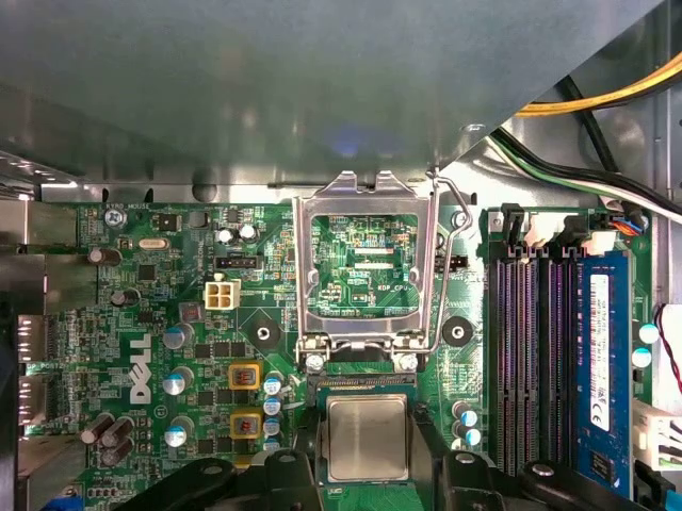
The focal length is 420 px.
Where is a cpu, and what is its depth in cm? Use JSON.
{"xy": [368, 437], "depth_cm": 15.4}
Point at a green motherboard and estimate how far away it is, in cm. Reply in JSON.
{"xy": [139, 318], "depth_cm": 15.9}
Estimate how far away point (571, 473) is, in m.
0.104
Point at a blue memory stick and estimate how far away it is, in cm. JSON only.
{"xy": [602, 351], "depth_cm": 14.6}
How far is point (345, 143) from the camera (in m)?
0.111
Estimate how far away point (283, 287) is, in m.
0.163
